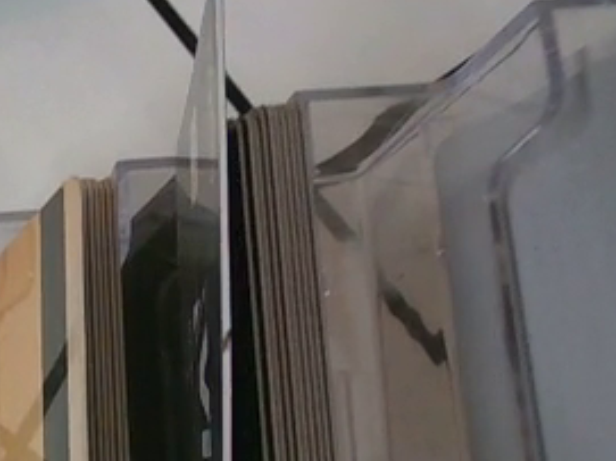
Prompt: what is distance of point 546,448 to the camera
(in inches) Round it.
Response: 4 inches

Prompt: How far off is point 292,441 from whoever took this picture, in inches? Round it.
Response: 4 inches

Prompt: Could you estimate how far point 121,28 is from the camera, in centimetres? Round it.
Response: 21 centimetres

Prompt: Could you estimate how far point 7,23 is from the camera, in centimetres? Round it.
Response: 20 centimetres

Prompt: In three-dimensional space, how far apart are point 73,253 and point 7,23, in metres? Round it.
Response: 0.10 metres

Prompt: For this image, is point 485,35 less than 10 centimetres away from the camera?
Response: No

